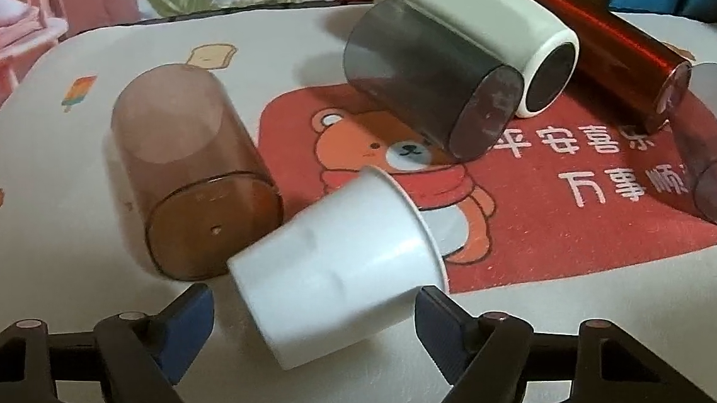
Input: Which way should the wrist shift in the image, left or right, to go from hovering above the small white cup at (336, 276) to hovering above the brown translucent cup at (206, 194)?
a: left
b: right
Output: a
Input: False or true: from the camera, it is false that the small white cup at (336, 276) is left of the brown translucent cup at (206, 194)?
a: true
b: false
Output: a
